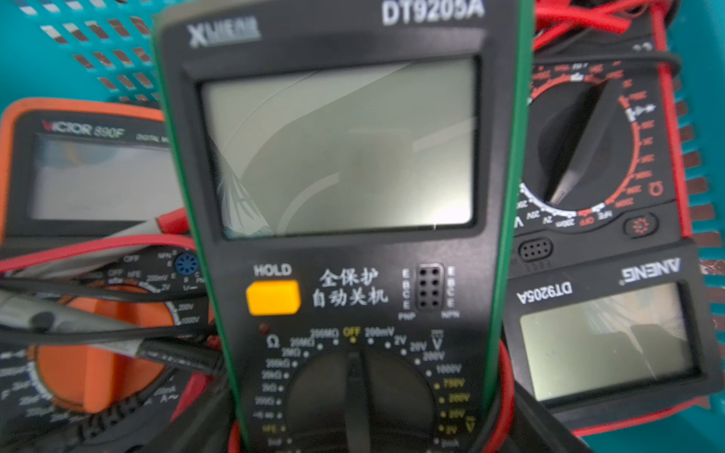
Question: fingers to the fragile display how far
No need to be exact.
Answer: 8 centimetres

